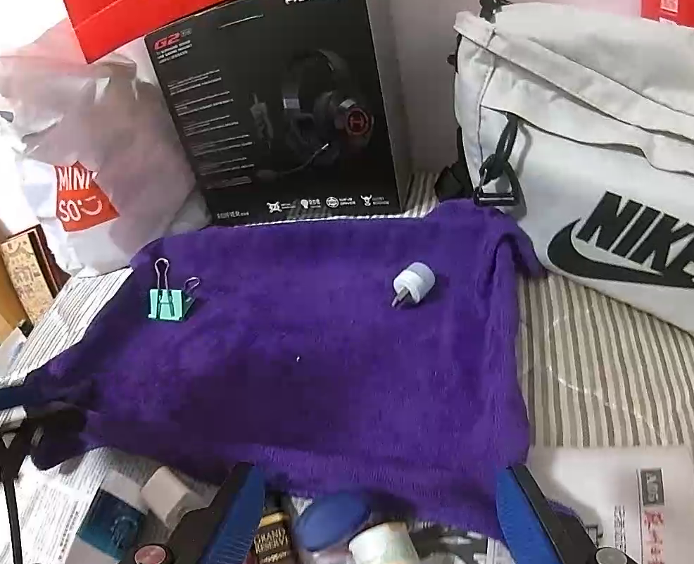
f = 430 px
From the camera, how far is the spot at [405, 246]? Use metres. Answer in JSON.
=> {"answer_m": 0.335}
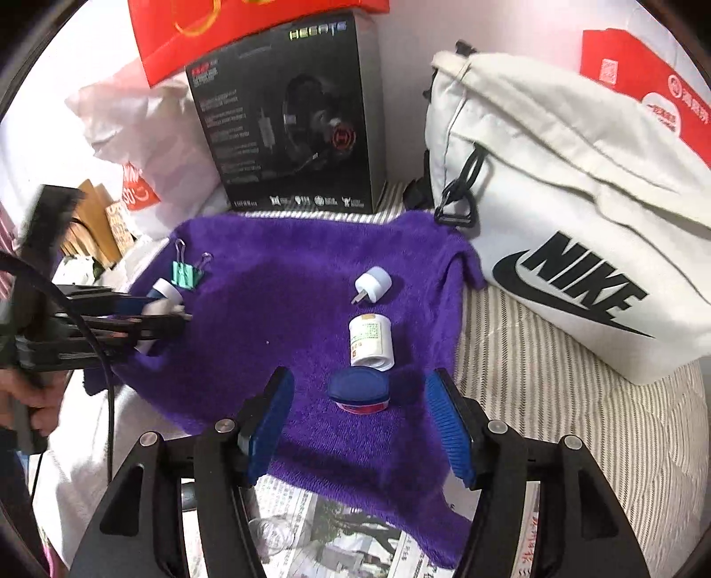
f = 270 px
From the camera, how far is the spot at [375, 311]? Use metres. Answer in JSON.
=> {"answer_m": 0.218}
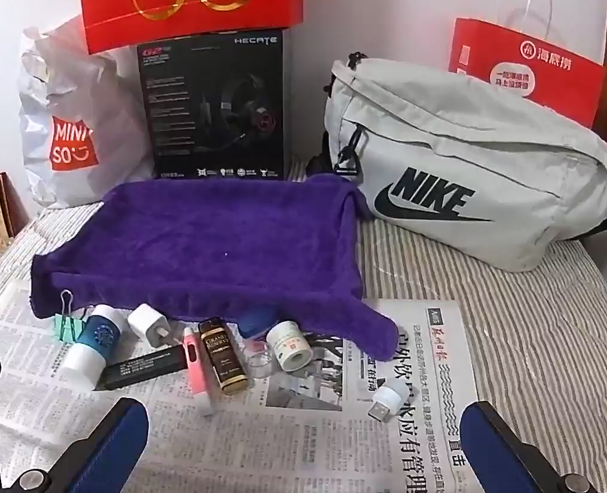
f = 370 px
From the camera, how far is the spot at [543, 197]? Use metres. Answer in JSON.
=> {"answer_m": 0.331}
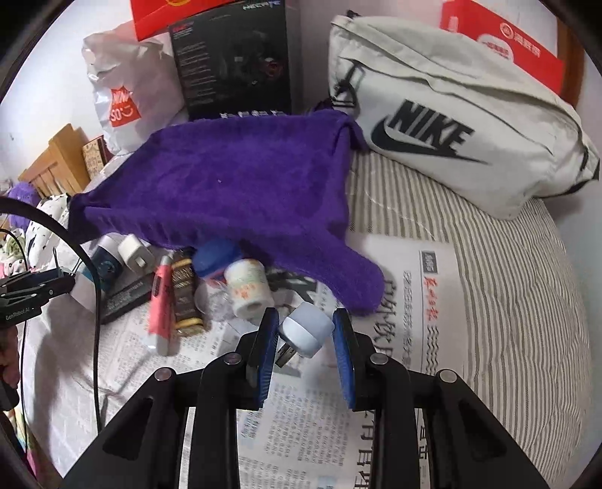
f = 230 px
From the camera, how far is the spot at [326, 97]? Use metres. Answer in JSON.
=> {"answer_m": 0.376}
